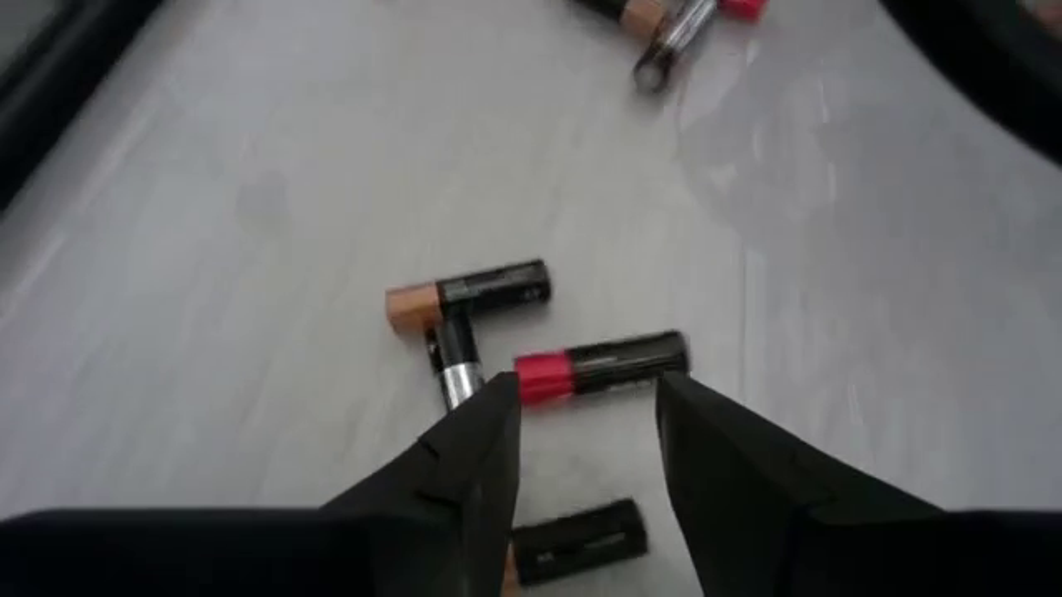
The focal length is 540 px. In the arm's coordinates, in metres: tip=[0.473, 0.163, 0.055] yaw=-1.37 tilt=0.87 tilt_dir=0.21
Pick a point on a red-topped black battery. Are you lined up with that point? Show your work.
Red-topped black battery: pixel (594, 367)
Going straight down, the gripper lands at: (573, 452)
Offset right in the image ≈ 0.006 m
Offset up in the image ≈ 0.020 m
Image right, in the arm's axes = (cos(yaw), sin(yaw)) = (cos(-1.37), sin(-1.37)) = (0.199, -0.980)
Image up, in the arm's axes = (-sin(yaw), cos(yaw)) = (0.980, 0.199)
Move = offset right × image right + offset up × image up = 0.006 × (0.199, -0.980) + 0.020 × (0.980, 0.199) = (0.021, -0.002) m
New position = tip + move = (0.473, 0.163) + (0.021, -0.002) = (0.494, 0.161) m
Distance to move = √(0.021² + (-0.002)²) = 0.021 m
Lined up (within 0.02 m)? 0.021 ≥ 0.02, so no
